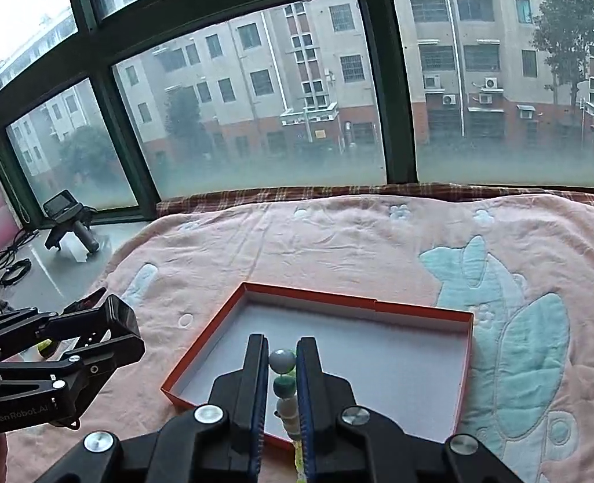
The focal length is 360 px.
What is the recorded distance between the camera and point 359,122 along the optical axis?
0.630 meters

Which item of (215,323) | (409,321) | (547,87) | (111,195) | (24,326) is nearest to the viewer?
(24,326)

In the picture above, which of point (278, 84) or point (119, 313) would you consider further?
point (278, 84)

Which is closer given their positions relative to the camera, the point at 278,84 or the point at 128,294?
the point at 128,294

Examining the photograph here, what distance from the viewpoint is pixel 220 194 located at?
2.575ft

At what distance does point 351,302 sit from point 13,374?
356 millimetres

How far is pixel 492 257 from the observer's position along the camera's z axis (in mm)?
460

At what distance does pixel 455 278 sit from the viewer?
0.445 metres

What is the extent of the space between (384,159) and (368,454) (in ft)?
2.113

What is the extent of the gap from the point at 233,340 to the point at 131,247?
1.305 ft

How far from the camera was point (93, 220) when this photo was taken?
3.105 ft

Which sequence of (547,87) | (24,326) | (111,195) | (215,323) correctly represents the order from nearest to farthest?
1. (24,326)
2. (215,323)
3. (547,87)
4. (111,195)

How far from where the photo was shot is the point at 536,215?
0.502m

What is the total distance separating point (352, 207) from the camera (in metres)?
0.640

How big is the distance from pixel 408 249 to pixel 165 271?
41.0 centimetres

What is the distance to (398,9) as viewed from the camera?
48.2 centimetres

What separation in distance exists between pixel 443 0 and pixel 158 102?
613 millimetres

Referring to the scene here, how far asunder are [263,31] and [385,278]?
476mm

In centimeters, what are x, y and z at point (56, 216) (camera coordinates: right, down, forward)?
(-61.9, -6.8, 76.9)

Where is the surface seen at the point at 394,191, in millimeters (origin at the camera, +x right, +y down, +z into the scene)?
(179, -92, 632)

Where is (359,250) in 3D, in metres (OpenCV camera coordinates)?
(0.095, 0.014, 0.540)

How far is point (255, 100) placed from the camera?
65.9 centimetres

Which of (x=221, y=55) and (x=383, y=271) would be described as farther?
(x=221, y=55)
